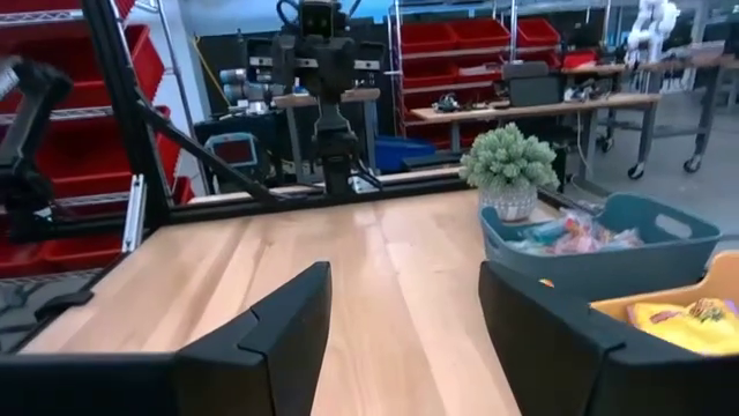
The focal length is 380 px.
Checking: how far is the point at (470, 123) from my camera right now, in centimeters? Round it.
297 cm
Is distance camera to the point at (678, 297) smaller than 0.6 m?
Yep
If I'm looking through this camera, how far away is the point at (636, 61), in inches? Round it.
119 in
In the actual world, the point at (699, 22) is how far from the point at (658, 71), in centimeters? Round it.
72 cm
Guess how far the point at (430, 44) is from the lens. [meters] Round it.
3.01 m
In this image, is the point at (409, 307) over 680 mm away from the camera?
Nope
